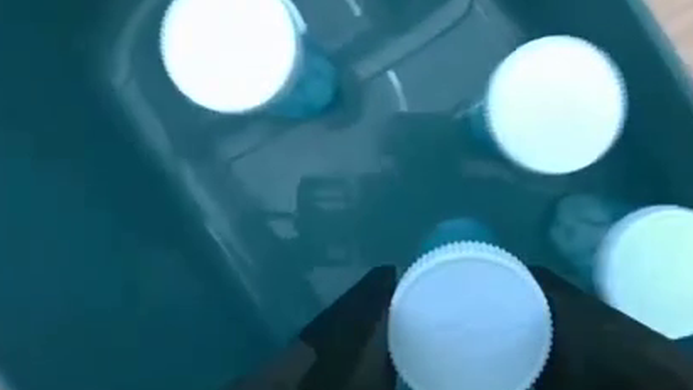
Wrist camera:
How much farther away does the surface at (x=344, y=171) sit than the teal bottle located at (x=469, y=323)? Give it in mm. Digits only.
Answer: 85
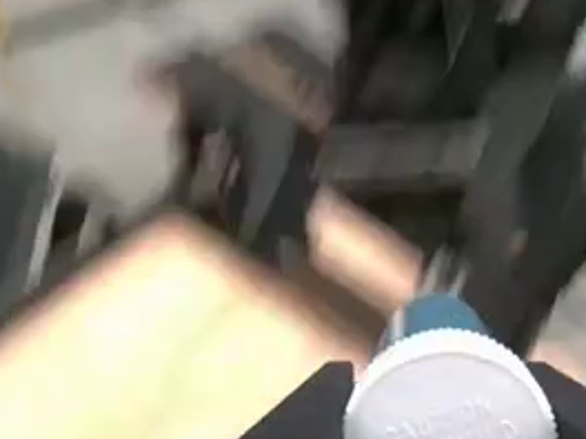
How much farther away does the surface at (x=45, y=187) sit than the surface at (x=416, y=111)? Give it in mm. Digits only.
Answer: 893
